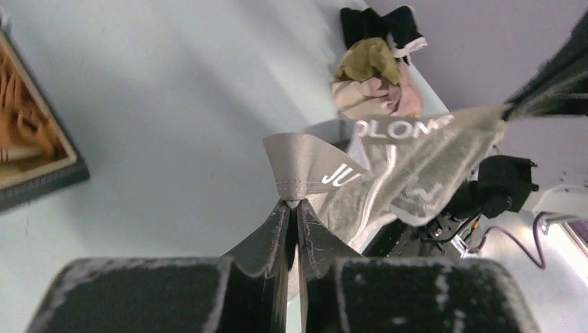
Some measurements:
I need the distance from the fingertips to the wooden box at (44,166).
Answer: 24.8 cm.
